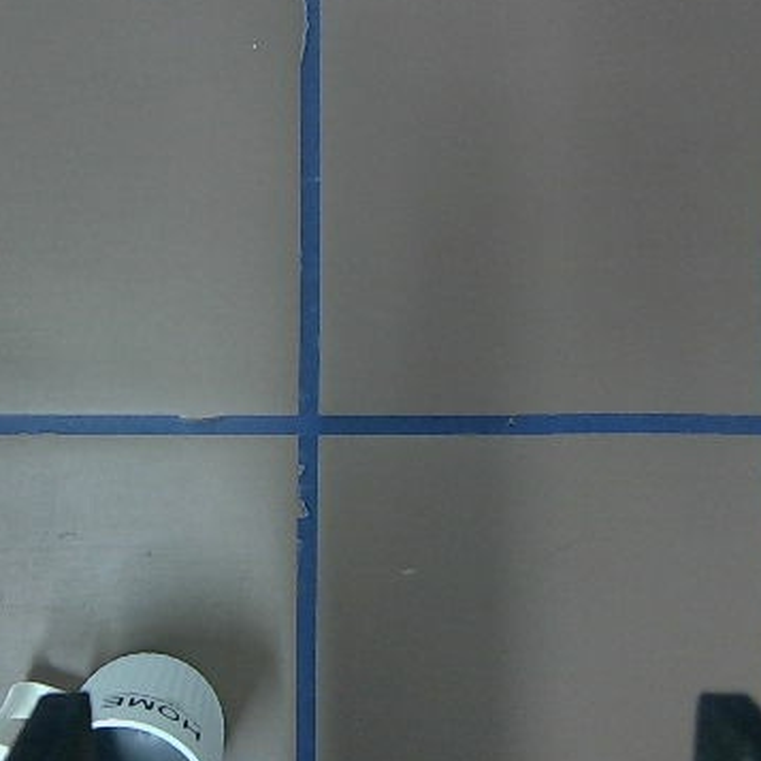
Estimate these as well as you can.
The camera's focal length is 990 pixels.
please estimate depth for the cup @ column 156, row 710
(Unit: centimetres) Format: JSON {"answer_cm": 42.1}
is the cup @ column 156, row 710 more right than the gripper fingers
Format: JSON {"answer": false}
